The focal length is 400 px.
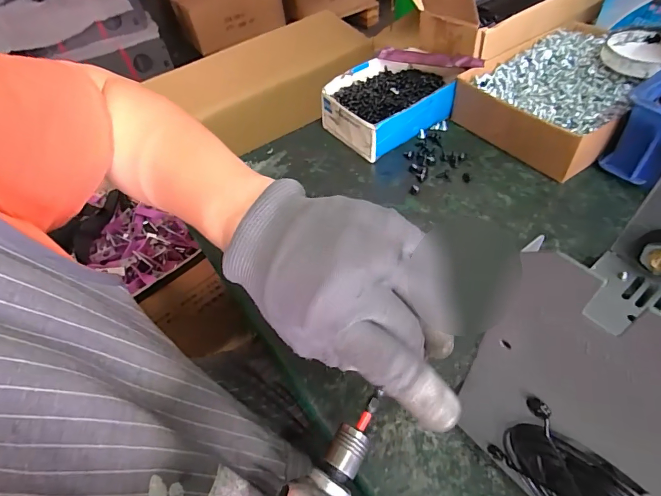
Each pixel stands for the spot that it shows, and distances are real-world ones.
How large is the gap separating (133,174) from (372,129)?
9.79 inches

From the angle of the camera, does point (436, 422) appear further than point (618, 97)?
No

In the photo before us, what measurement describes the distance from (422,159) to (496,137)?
3.41 inches

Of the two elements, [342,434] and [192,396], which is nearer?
[342,434]

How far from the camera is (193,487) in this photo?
0.782 feet

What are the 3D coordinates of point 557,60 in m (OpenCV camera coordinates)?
(0.273, -0.225, 0.483)

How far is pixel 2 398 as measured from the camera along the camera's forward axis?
0.550 feet

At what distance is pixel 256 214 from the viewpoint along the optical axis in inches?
8.57

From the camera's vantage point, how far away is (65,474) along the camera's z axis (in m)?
0.178

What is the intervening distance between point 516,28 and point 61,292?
0.526m

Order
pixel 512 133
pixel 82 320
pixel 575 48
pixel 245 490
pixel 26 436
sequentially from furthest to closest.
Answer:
1. pixel 575 48
2. pixel 512 133
3. pixel 245 490
4. pixel 82 320
5. pixel 26 436

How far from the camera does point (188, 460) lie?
9.26 inches

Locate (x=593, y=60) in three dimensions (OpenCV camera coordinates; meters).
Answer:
(0.306, -0.218, 0.469)

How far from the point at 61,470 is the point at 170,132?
19.9 centimetres

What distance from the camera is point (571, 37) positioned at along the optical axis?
49.7 cm

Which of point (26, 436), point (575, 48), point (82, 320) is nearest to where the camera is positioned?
point (26, 436)

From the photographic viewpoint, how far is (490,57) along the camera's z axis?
18.34 inches

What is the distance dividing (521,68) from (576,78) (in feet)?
0.203

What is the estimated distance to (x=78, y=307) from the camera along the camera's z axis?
21.6 centimetres

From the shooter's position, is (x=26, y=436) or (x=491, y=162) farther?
(x=491, y=162)

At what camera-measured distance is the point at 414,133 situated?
48.5 cm

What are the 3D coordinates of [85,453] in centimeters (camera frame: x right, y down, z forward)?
(-11.5, 9.6, 18.9)

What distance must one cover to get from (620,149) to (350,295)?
37.2 centimetres
